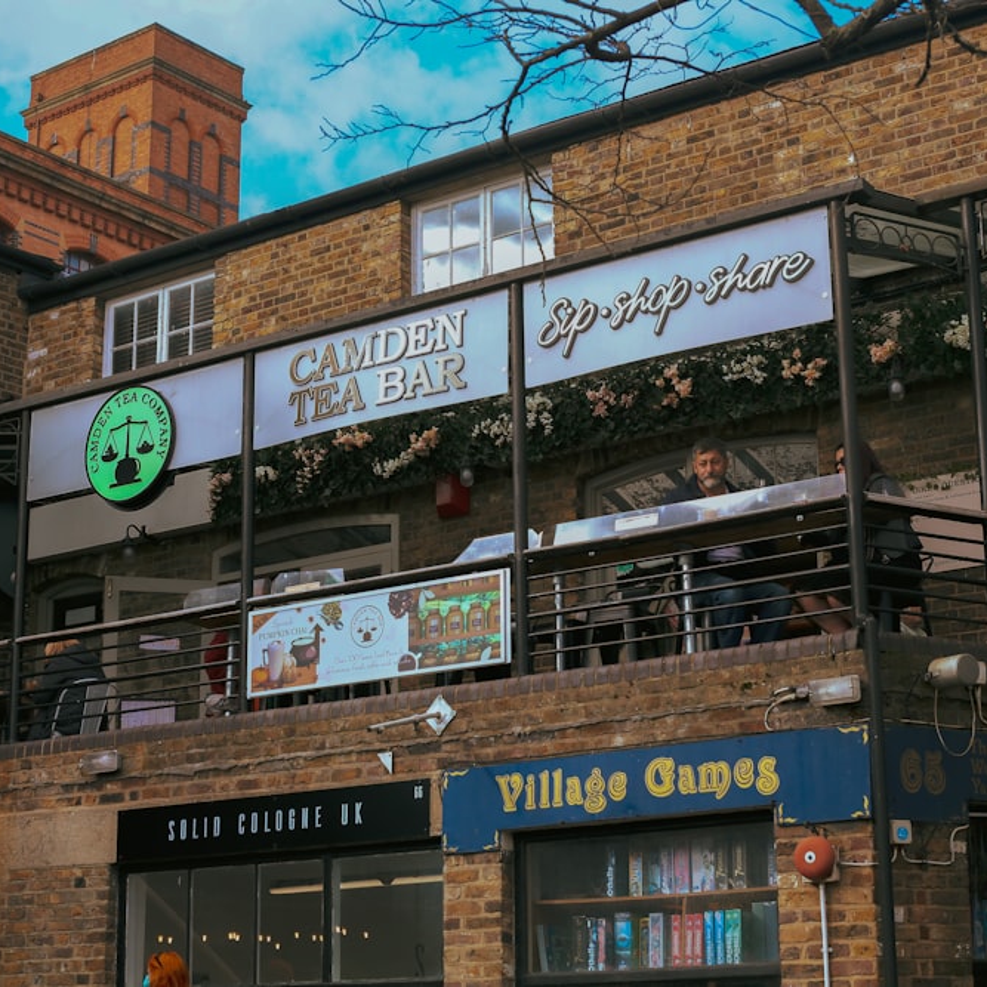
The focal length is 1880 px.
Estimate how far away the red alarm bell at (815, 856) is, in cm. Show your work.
Edge pixels: (815, 834), (815, 884)
Actual size ≈ 23.8 cm
Size in the image = 884 − 834 = 50 px
Distance from the camera = focal length × actual size / size in the image = 1880 × 23.8 / 50 = 894.9 cm
